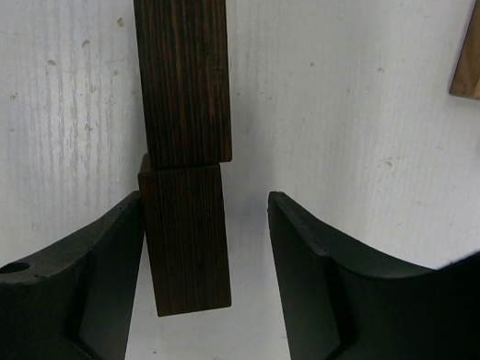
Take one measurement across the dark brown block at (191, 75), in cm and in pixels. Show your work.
Actual size: about 2.8 cm
Endpoints: (141, 78), (227, 73)
Apparent size = sqrt((227 - 141)^2 + (78 - 73)^2) = 86 px
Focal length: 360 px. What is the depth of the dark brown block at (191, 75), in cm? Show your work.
Distance = focal length * actual size / apparent size = 360 * 2.8 / 86 = 11.7 cm
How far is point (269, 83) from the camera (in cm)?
15.0
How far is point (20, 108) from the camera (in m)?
0.141
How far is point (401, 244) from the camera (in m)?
0.178
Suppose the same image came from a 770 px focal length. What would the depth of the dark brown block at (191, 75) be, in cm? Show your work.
Distance = focal length * actual size / apparent size = 770 * 2.8 / 86 = 25.1 cm
